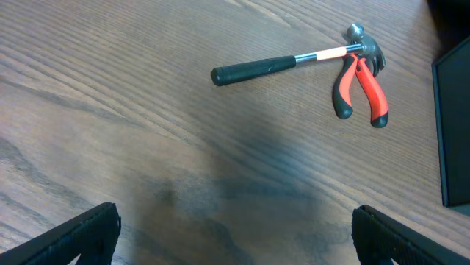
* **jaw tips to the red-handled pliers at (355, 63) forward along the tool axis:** 18.1 cm
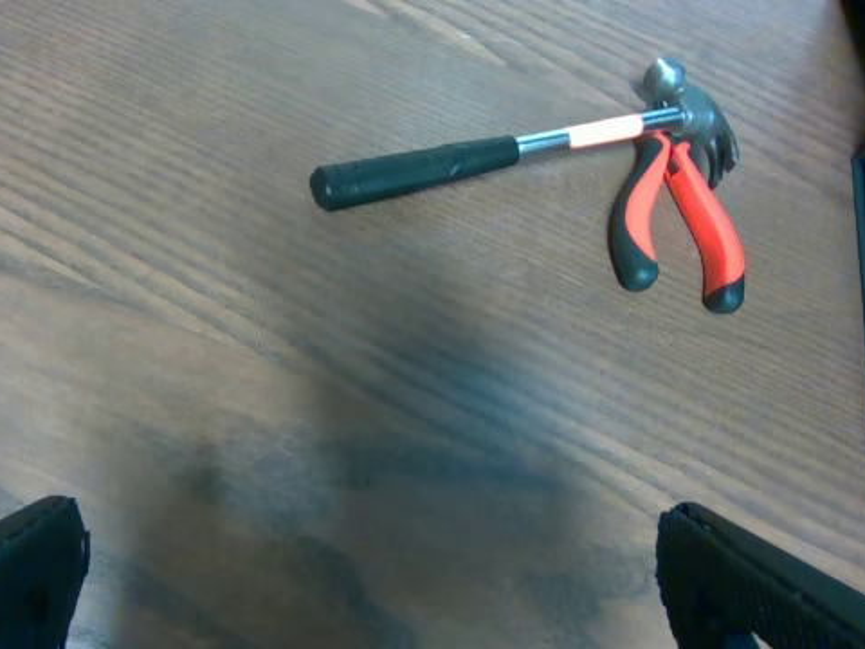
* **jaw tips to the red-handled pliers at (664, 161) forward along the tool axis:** 17.9 cm
